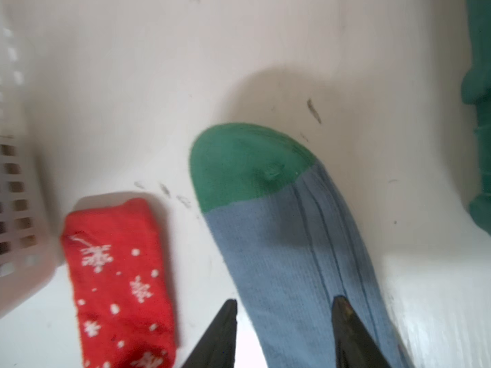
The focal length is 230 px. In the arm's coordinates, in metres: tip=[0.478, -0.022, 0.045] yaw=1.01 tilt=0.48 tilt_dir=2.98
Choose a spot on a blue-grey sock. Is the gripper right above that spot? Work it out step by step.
Blue-grey sock: at (284, 236)
Going straight down, the gripper lands at: (287, 288)
Offset right in the image ≈ -0.002 m
Offset up in the image ≈ 0.026 m
Image right, in the arm's axes = (cos(yaw), sin(yaw)) = (cos(1.01), sin(1.01)) = (0.532, 0.847)
Image up, in the arm's axes = (-sin(yaw), cos(yaw)) = (-0.847, 0.532)
Move = offset right · image right + offset up · image up = -0.002 · (0.532, 0.847) + 0.026 · (-0.847, 0.532) = (-0.023, 0.012) m
New position = tip + move = (0.478, -0.022) + (-0.023, 0.012) = (0.455, -0.010) m
Length of the move = √((-0.023)² + 0.012²) = 0.026 m
Lined up (within 0.02 m)? 0.026 ≥ 0.02, so no
